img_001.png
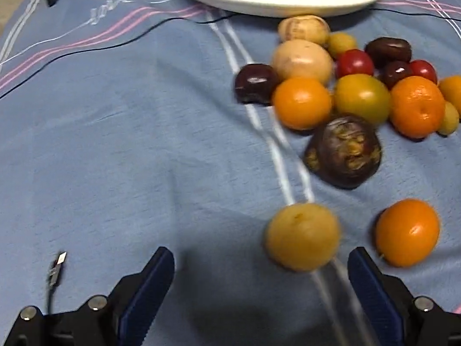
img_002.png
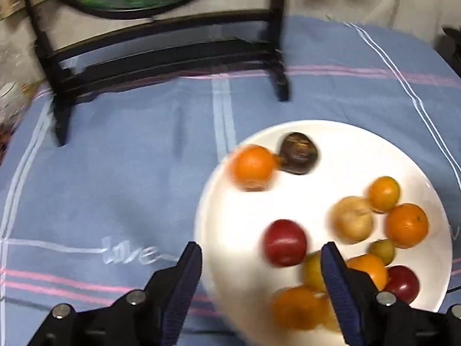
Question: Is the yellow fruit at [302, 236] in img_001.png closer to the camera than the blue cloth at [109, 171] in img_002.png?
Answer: Yes

